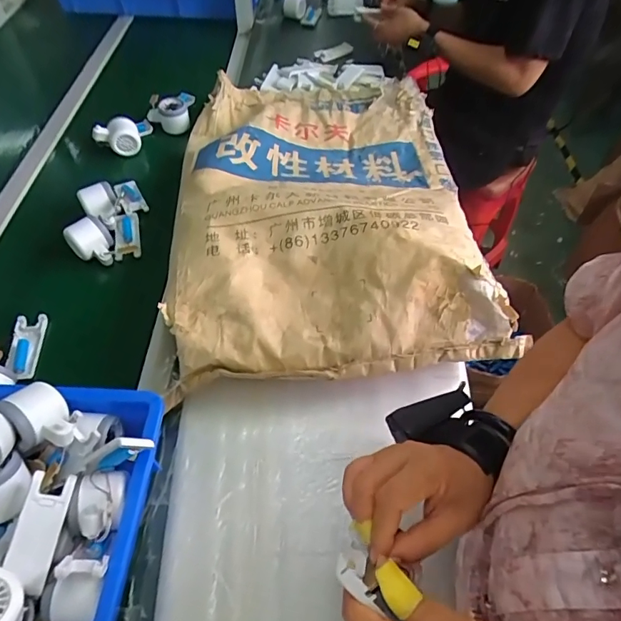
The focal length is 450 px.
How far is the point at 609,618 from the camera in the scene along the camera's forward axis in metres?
0.230

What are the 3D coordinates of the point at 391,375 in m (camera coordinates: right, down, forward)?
(0.104, 0.083, 0.579)

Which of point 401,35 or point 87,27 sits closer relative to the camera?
point 401,35

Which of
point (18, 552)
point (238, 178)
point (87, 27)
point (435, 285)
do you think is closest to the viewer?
point (18, 552)

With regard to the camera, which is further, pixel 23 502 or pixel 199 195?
pixel 199 195

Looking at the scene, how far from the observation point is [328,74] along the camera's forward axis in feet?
3.524

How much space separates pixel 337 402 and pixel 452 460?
24.9 cm

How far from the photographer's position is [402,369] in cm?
57.9

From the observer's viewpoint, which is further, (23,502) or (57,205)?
(57,205)

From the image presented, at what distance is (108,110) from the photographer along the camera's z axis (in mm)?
997

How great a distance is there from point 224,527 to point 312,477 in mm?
114

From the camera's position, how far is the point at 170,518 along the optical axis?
0.505 m

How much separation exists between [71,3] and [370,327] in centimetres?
131.2

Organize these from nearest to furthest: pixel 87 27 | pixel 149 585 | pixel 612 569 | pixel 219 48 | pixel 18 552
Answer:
pixel 612 569, pixel 18 552, pixel 149 585, pixel 219 48, pixel 87 27

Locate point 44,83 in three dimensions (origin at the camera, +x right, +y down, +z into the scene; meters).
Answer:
(-0.836, -0.715, 1.419)

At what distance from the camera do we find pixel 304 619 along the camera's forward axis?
1.501 feet

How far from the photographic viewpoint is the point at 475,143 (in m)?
1.108

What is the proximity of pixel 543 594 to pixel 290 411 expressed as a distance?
1.155 ft

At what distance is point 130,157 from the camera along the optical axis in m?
0.915

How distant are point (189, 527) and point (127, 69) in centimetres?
100.5

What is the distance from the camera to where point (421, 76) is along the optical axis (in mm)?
1823

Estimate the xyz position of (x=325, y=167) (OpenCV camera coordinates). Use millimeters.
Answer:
(29, -267, 842)

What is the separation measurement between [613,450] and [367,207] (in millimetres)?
465
